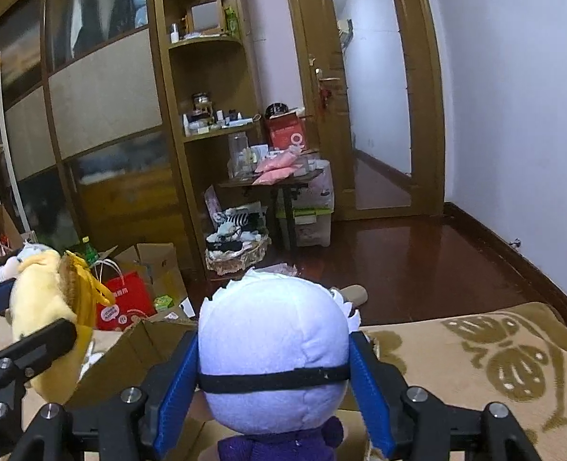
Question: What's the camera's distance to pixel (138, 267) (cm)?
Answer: 104.2 cm

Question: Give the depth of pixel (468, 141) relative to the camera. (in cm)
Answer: 149.5 cm

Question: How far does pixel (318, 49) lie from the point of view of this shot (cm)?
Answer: 153.3 cm

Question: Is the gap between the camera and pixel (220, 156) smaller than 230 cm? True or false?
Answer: true

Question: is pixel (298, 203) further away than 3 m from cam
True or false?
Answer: false

